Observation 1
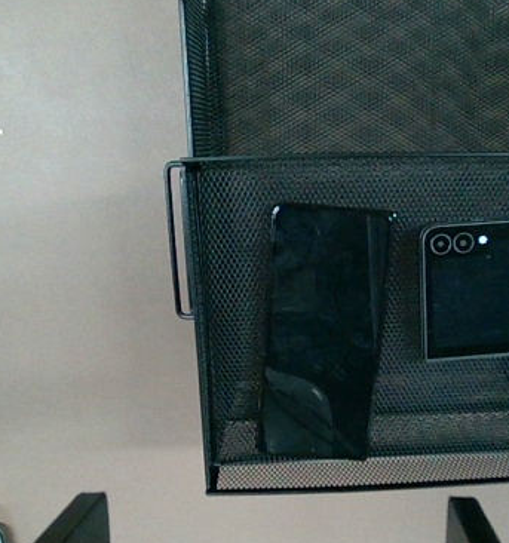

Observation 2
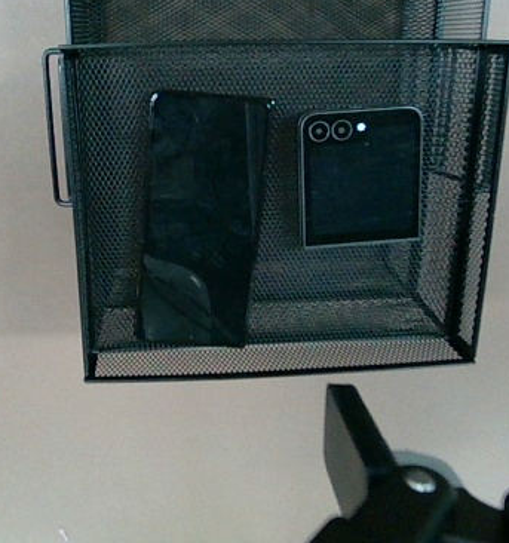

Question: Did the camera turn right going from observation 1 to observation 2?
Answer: yes

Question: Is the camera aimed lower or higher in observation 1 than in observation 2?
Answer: higher

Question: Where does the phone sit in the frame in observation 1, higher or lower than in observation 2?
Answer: lower

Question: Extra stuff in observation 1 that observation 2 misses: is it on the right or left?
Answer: left

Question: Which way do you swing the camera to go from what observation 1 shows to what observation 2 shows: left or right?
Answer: right

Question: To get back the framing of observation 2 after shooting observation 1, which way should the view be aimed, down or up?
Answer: down

